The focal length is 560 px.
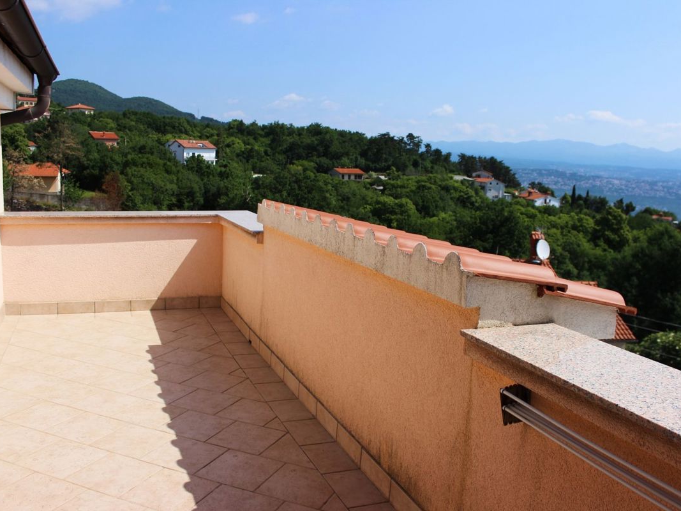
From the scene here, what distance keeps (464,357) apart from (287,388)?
8.64 ft

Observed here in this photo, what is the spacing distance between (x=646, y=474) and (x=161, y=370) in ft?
14.3

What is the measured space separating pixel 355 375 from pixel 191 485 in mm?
1157

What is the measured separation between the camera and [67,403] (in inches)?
167

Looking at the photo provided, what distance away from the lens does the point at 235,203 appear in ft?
193

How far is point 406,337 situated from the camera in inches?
115

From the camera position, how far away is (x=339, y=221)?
3797 mm

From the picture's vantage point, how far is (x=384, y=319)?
3.16 metres

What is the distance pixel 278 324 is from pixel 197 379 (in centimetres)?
85

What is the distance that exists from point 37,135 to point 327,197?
30.1 metres

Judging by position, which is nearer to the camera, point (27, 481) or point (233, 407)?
point (27, 481)

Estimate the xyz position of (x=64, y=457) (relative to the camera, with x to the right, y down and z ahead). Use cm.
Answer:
(-171, 124, 344)

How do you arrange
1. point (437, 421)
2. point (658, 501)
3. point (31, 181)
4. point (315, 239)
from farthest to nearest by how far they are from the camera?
point (31, 181) > point (315, 239) > point (437, 421) > point (658, 501)

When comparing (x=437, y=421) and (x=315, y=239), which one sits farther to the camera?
(x=315, y=239)

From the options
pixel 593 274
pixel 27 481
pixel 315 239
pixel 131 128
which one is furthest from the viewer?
pixel 131 128

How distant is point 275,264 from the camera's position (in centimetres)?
508

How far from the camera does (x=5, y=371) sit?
480cm

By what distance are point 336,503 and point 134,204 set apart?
2131 inches

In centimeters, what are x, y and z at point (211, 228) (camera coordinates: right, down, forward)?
(-167, -34, 722)

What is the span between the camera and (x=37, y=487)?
10.2 ft

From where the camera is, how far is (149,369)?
504 cm

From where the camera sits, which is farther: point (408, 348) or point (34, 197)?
point (34, 197)

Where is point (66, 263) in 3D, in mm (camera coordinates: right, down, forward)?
(-3273, 95, 6640)
